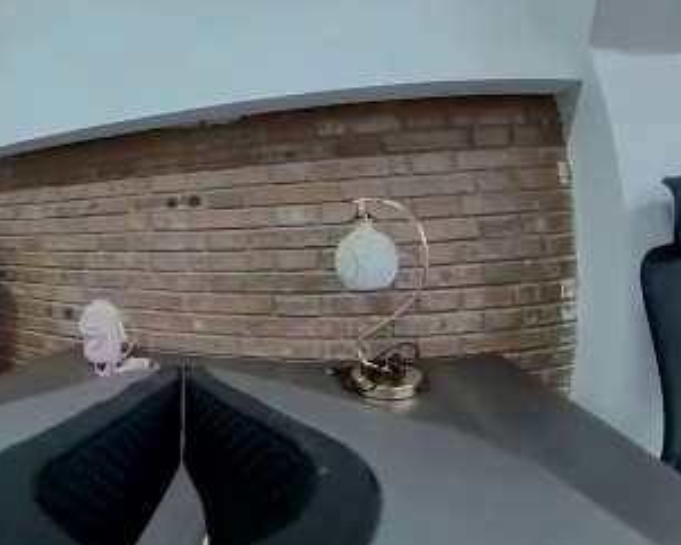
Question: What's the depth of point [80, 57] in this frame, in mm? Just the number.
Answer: 663

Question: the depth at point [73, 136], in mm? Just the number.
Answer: 723

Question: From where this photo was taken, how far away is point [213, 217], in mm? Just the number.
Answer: 876

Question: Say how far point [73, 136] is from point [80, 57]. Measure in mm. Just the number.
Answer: 257

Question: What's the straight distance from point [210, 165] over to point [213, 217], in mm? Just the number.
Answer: 149

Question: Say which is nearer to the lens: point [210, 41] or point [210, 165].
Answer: point [210, 41]

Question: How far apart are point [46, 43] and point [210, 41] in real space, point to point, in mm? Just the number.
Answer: 613

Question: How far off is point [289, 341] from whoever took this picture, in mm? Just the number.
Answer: 918

